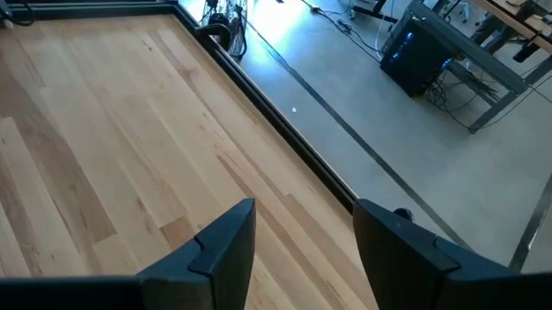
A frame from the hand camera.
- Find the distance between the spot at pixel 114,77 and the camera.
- about 0.53 m
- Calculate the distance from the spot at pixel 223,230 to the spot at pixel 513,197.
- about 3.11 m
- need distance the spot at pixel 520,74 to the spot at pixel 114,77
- about 3.40 m
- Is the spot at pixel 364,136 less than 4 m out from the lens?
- yes
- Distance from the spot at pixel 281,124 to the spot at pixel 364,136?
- about 1.76 m
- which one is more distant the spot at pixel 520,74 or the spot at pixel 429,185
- the spot at pixel 520,74
